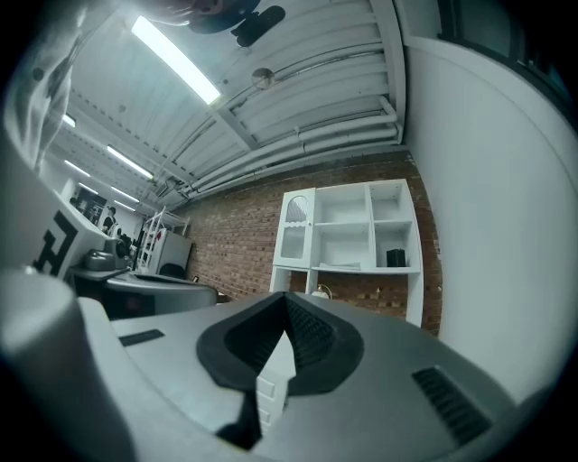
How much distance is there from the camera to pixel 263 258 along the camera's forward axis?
1472mm

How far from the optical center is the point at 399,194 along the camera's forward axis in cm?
87.4

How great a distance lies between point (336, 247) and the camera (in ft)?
3.588

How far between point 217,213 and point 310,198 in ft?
6.058

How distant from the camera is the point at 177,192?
9.376 feet

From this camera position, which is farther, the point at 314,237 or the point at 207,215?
the point at 207,215

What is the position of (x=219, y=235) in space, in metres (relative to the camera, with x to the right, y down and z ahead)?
(-1.044, 0.119, 2.018)

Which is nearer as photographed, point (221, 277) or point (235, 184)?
point (221, 277)

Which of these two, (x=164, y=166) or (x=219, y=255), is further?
(x=164, y=166)

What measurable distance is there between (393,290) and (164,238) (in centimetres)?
299.5

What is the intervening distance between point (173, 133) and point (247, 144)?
139.4 centimetres

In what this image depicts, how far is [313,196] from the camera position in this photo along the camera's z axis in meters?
1.072

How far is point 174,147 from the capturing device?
190.1 centimetres

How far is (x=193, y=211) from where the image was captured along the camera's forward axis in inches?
112.13

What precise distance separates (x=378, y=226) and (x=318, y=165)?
110.7 cm

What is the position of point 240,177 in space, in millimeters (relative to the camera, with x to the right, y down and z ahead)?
(-711, -789, 2029)

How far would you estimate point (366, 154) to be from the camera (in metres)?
1.342
